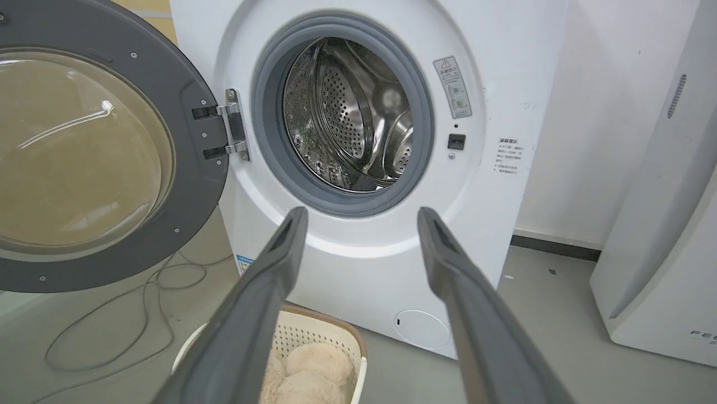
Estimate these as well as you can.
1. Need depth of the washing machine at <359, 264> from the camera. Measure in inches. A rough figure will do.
22 in.
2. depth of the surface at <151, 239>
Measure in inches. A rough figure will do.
20 in.
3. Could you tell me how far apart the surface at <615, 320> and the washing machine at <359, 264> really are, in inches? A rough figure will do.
23 in.
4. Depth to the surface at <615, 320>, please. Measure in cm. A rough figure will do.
60 cm.
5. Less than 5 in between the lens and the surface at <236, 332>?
Yes.
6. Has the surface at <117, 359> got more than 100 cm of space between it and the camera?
No.
